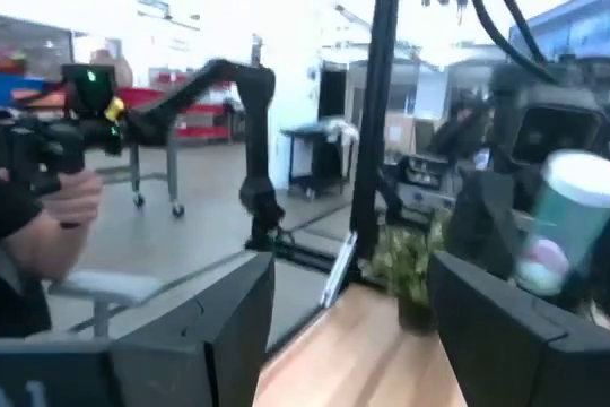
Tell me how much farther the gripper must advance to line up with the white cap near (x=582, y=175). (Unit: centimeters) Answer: 4.6cm forward.
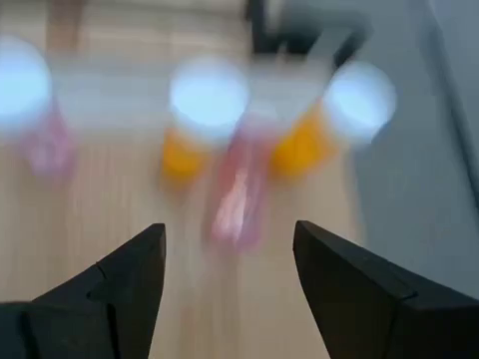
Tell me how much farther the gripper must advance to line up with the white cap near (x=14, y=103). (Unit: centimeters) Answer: 4.5cm forward.
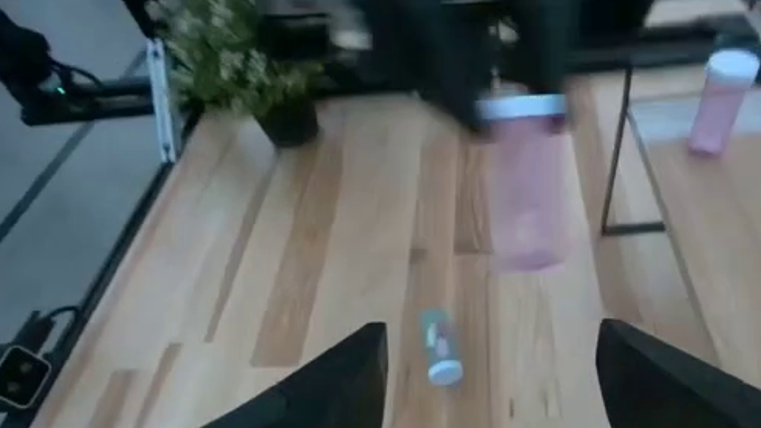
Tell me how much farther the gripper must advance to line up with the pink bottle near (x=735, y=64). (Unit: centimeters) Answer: 21.2cm forward.
